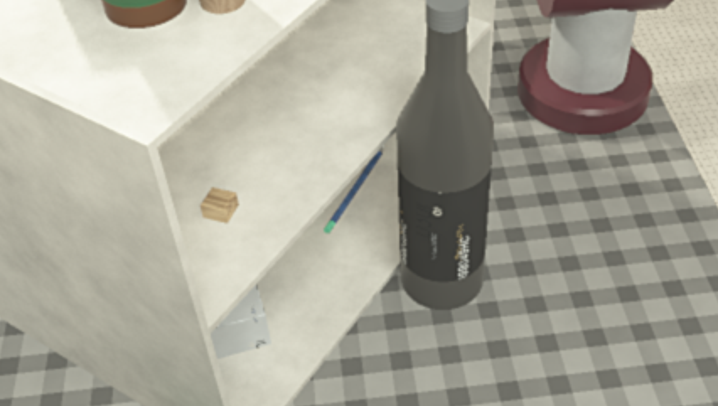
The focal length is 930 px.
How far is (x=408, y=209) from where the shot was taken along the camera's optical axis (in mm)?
754

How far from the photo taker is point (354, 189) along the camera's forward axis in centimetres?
92.0

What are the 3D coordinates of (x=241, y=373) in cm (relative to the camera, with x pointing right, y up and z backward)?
(-9.9, -14.4, -78.5)

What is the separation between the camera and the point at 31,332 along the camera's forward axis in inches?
32.38

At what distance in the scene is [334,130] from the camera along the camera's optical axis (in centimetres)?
74.0

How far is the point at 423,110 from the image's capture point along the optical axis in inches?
26.97

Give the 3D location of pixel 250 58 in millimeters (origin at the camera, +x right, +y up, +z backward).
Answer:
(-62, 84, -536)

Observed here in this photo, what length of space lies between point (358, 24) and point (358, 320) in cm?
26.7

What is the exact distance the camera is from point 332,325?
814mm

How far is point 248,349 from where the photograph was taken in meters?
0.799

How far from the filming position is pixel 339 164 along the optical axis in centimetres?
71.3
